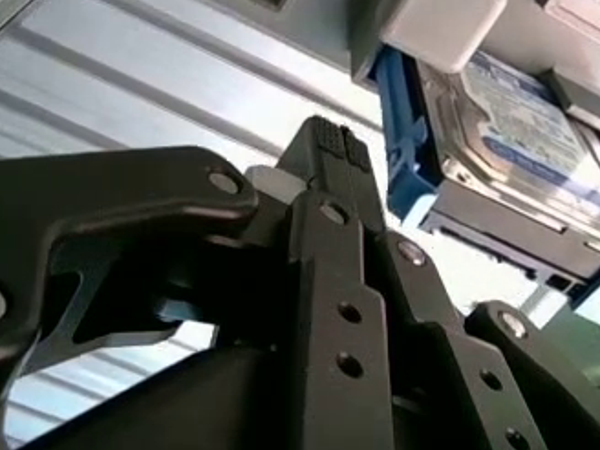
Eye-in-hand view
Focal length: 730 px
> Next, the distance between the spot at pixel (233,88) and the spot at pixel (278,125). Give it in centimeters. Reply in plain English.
The distance of the spot at pixel (233,88) from the spot at pixel (278,125) is about 3.2 centimeters.
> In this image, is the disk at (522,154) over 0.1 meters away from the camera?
yes
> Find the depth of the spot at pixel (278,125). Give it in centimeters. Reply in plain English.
In camera coordinates, the spot at pixel (278,125) has a depth of 38.8 centimeters.
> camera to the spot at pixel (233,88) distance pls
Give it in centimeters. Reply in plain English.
The z-distance from the camera to the spot at pixel (233,88) is 37.6 centimeters.
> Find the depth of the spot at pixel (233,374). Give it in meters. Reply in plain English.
From where the picture was taken, the spot at pixel (233,374) is about 0.086 meters away.
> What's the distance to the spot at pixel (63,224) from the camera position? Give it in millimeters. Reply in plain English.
Relative to the camera, the spot at pixel (63,224) sits at a depth of 88 millimeters.
